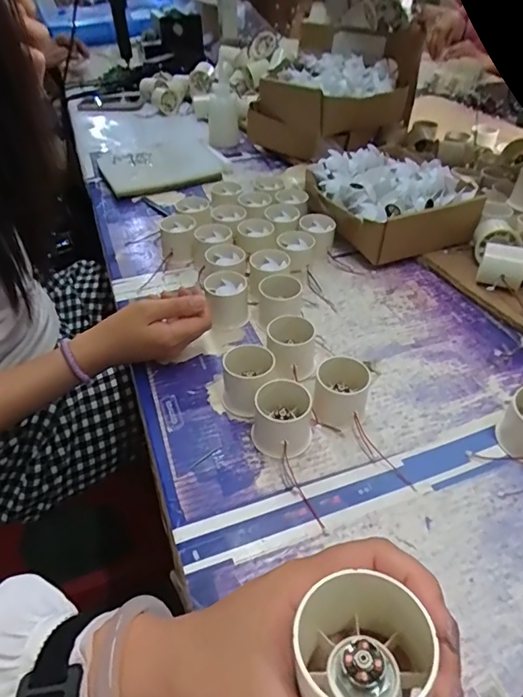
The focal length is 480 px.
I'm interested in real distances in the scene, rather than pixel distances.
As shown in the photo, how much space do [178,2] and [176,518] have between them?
194.2 centimetres

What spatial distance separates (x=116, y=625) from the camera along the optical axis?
9.58 inches

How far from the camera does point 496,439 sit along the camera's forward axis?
0.449 m

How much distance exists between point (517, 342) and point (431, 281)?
14.3cm

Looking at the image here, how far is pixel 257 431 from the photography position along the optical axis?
457 mm

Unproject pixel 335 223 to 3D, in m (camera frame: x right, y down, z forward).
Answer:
(0.104, -0.177, 0.680)

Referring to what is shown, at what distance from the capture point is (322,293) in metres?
0.633

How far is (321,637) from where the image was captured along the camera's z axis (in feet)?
0.684

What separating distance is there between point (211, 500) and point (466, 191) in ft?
1.791

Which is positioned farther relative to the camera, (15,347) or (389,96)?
(389,96)

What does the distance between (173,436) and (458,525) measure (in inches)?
10.33

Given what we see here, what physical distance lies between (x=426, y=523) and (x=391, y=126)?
32.64 inches

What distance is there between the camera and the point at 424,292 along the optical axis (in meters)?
0.637

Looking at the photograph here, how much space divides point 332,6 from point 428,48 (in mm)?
784

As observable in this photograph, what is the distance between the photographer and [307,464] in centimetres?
43.8

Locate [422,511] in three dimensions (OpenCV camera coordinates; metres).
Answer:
(0.135, 0.137, 0.402)

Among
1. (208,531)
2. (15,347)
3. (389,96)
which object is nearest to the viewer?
(208,531)

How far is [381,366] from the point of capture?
1.728ft

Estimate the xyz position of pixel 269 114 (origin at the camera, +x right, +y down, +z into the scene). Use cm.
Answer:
(1.6, -45.0, 92.5)

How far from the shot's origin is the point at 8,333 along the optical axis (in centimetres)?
58.9

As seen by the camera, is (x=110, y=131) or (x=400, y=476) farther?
(x=110, y=131)

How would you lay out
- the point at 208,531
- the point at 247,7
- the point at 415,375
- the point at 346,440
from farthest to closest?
the point at 247,7, the point at 415,375, the point at 346,440, the point at 208,531
